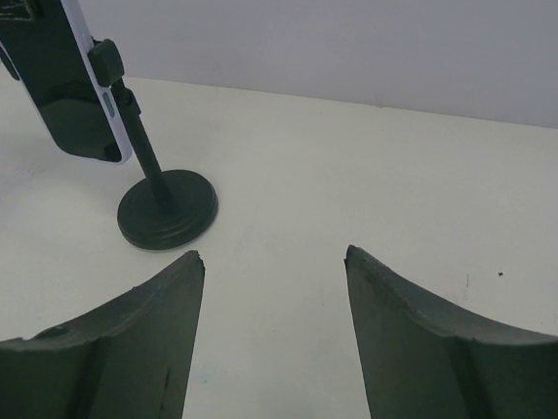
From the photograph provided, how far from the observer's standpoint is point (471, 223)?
0.40 meters

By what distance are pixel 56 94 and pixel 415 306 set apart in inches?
11.27

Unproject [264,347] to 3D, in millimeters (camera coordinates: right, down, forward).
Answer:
(-13, 123, 337)

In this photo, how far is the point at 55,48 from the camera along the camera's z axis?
24.7cm

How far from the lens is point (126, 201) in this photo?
0.44 metres

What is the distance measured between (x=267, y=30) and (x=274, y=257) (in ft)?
1.00

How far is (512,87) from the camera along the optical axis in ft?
1.49

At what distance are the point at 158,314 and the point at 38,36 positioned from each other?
24.0 cm

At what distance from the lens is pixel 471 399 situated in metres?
0.06

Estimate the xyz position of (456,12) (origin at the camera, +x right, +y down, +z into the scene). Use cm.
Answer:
(19.3, -21.5, 41.4)

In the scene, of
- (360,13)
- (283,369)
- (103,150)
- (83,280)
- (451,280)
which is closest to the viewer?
(103,150)

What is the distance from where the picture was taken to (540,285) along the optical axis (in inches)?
13.74

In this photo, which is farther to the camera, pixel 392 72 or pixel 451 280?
pixel 392 72

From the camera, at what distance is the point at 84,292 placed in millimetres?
388

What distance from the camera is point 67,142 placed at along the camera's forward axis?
0.31 meters

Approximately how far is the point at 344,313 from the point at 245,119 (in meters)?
0.31

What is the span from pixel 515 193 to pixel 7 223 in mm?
594

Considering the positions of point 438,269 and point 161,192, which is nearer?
point 438,269

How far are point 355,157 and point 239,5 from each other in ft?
0.80

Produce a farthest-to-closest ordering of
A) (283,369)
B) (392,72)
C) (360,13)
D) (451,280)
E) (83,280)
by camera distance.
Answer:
(392,72), (360,13), (83,280), (451,280), (283,369)

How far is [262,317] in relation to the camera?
35.4 centimetres

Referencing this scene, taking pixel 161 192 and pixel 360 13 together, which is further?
pixel 360 13

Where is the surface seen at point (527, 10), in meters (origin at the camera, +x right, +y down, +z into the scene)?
(0.256, -0.205, 0.392)
